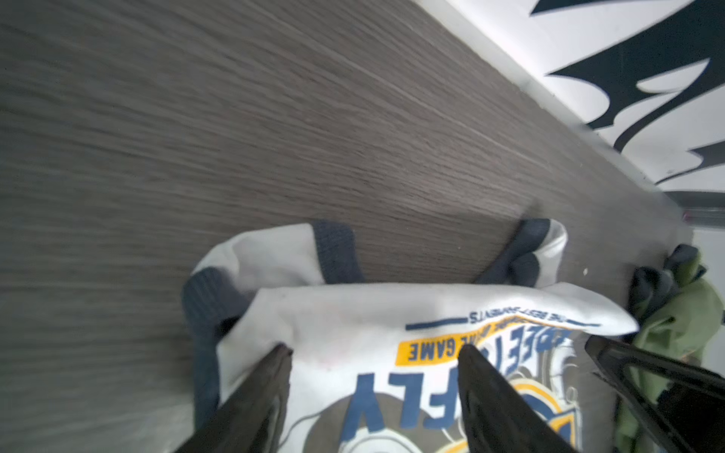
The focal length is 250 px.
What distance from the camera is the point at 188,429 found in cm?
9.2

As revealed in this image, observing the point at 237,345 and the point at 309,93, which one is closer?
the point at 237,345

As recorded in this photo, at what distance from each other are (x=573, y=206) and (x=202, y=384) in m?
0.289

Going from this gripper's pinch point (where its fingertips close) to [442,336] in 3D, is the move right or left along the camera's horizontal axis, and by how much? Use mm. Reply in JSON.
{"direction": "right", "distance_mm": 34}

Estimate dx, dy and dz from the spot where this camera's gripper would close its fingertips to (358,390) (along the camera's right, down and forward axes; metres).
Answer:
(-0.003, 0.014, 0.007)

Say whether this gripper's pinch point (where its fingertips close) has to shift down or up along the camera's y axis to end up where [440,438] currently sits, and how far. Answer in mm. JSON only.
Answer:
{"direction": "down", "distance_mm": 48}

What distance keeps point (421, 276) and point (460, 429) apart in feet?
0.236

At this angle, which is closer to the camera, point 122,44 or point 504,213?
point 122,44

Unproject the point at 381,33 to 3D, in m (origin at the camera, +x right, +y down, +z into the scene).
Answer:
(0.008, -0.085, 0.122)

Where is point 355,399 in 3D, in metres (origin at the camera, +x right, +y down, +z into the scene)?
(-0.004, 0.068, 0.102)

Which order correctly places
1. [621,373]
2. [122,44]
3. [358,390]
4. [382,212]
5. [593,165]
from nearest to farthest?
[122,44] → [358,390] → [382,212] → [621,373] → [593,165]

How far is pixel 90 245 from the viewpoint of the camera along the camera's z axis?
7.6cm

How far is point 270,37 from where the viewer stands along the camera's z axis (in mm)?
98

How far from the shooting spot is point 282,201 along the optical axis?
103 mm

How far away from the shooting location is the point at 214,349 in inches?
3.27

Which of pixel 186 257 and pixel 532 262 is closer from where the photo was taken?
pixel 186 257

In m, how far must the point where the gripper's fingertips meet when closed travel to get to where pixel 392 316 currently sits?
0.019

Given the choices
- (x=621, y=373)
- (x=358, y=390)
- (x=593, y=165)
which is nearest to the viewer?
(x=358, y=390)

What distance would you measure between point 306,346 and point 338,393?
0.025 m

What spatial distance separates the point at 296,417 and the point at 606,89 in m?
0.326

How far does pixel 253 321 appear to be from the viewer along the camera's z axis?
0.086 m

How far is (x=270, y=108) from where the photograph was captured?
3.90 inches

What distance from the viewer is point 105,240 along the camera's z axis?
78 mm

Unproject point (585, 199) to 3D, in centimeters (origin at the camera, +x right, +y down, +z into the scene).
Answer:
(20.9, -1.9, 24.0)

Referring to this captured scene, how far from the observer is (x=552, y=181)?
0.682 feet

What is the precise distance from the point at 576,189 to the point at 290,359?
0.879 feet

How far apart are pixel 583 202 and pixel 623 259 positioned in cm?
12.5
